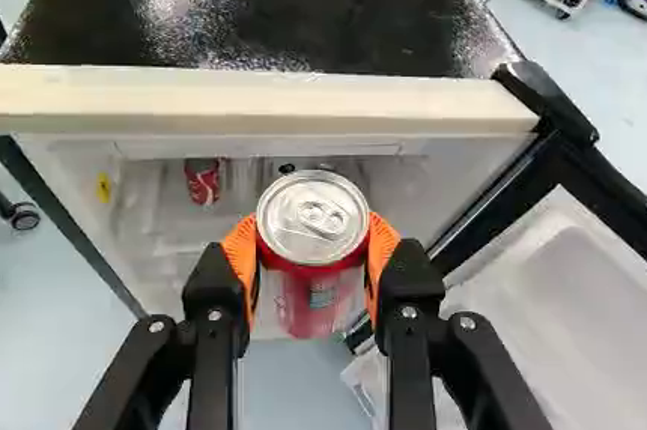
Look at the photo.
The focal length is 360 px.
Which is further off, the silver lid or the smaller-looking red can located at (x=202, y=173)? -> The smaller-looking red can
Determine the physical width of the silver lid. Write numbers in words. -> Two inches
